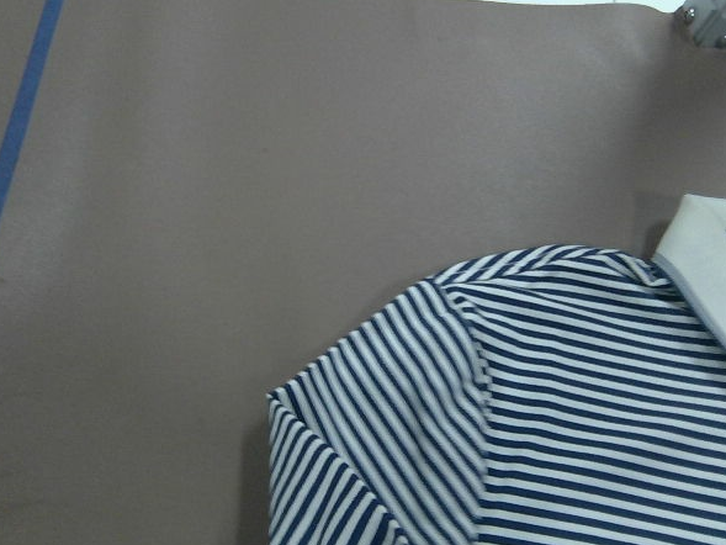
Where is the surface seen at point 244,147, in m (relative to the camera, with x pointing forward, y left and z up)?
(0.288, 0.059, 0.063)

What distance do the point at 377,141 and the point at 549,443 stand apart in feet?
0.546

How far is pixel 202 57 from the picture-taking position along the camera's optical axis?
1.016 feet

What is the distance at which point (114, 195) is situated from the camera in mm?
270

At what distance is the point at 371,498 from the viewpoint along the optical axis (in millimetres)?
184

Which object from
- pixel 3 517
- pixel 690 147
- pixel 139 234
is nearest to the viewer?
pixel 3 517

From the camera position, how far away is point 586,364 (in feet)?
0.835

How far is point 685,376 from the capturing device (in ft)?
0.847

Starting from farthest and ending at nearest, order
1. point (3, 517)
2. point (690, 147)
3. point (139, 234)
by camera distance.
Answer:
1. point (690, 147)
2. point (139, 234)
3. point (3, 517)

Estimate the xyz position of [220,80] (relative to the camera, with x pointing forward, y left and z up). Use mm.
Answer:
(304, 76, 101)

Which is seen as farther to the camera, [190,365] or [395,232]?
[395,232]

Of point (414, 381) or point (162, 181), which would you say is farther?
point (162, 181)

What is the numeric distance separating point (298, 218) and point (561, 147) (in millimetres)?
146

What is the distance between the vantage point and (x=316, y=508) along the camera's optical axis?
191 mm

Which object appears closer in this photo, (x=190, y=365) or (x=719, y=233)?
(x=190, y=365)

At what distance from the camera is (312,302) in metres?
0.257

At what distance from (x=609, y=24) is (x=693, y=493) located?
0.267m

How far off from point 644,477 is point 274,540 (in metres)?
0.151

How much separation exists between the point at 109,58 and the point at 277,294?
162 mm

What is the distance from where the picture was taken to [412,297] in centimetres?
25.2

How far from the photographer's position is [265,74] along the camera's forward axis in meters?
0.309

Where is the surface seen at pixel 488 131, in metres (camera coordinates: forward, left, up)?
(0.307, -0.067, 0.075)

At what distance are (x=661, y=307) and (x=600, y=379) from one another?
0.048m
